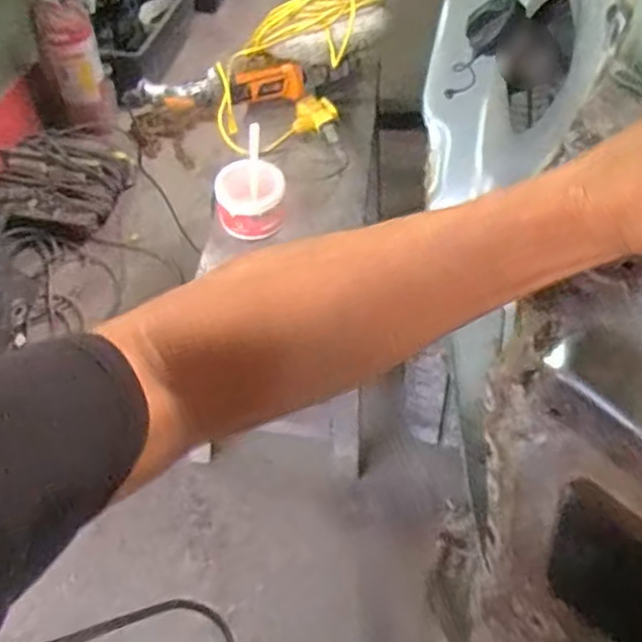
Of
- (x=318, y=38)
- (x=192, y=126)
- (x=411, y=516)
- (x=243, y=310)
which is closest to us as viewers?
(x=243, y=310)

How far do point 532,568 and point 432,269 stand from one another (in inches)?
14.13

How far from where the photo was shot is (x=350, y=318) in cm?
30.4

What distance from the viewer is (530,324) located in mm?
470

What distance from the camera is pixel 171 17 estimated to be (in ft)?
7.344

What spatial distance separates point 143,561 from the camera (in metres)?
1.393

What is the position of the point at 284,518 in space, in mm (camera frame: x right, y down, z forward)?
(-68, 381, 1427)

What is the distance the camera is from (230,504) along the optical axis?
144.2cm

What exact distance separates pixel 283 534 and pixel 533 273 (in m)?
1.222

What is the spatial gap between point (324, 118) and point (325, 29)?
0.494ft

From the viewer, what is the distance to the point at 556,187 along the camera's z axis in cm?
25.1

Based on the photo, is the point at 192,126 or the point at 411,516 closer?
the point at 411,516

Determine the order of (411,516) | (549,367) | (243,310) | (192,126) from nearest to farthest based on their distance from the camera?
(243,310), (549,367), (411,516), (192,126)

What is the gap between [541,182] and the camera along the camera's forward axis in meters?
0.255

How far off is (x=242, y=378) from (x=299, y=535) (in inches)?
44.58

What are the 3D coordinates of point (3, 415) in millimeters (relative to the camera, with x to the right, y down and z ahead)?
(-124, 35, 281)

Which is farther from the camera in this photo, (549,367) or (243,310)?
(549,367)

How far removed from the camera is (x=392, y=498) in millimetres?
1424

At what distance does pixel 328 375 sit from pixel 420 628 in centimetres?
109.6

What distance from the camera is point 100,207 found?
172.6 centimetres

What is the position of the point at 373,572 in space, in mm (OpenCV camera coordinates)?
(102, 457, 1344)

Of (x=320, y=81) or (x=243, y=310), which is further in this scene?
(x=320, y=81)
